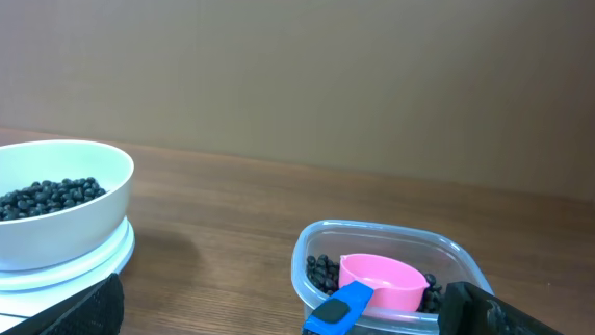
Taking 40 cm as the threshold, is the tub at pixel (376, 236) beyond it from the camera?
(a) Yes
(b) No
Answer:
b
Taking 14 cm as the threshold, is the bowl at pixel (52, 231) beyond it from the camera?
(a) No
(b) Yes
Answer:
b
Taking 23 cm as the threshold, is the scale at pixel (73, 273) beyond it from the camera?
(a) No
(b) Yes
Answer:
b
Taking 47 cm as the threshold, is pixel (396, 189) beyond it from the camera?
(a) Yes
(b) No
Answer:
a
Taking 100 cm as the threshold, is pixel (491, 250) beyond it from the camera?
(a) No
(b) Yes
Answer:
a
Taking 100 cm as the threshold, is pixel (457, 89) beyond it from the camera?
(a) No
(b) Yes
Answer:
a
Which of pixel (31, 122) and pixel (184, 4) is at the front, depth-wise?
(a) pixel (31, 122)
(b) pixel (184, 4)
Answer:
b
What distance is pixel (326, 214) from the camera at?
(a) 29.4 cm
(b) 48.8 cm
Answer:
b
